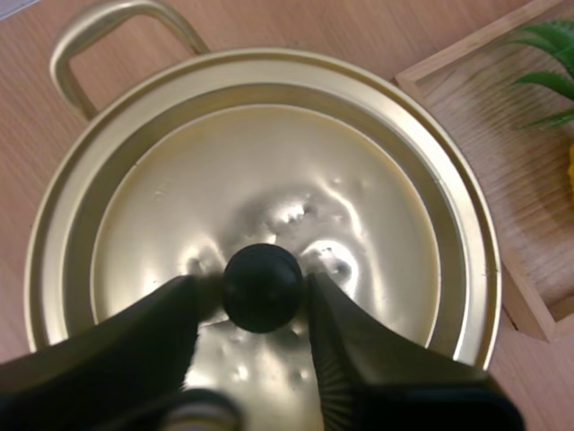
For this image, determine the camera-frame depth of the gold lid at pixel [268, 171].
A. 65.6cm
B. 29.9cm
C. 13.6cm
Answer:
C
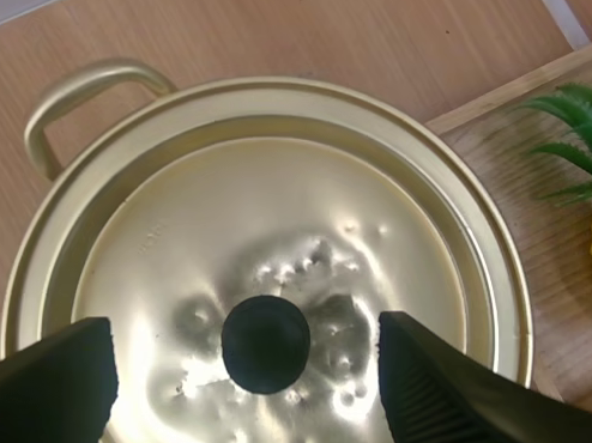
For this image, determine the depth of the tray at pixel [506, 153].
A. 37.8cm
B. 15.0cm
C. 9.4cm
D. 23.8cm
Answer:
D
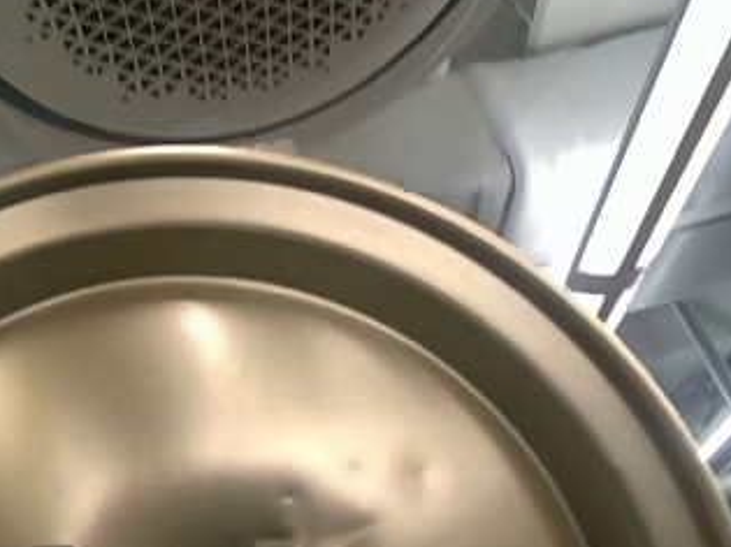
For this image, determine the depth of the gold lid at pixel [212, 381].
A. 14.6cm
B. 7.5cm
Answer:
A
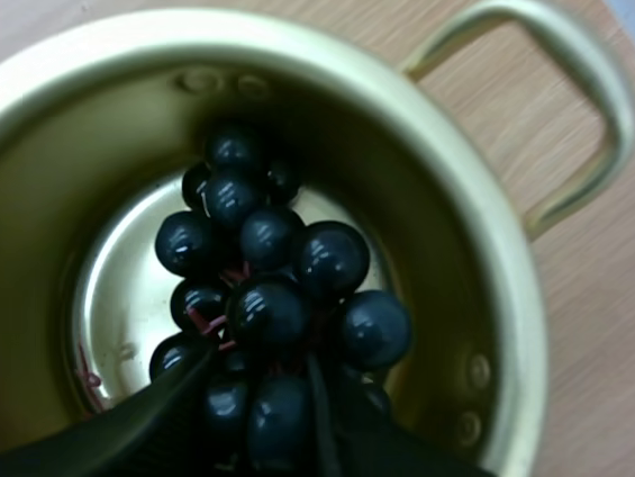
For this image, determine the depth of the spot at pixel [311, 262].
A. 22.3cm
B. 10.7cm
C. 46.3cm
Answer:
B
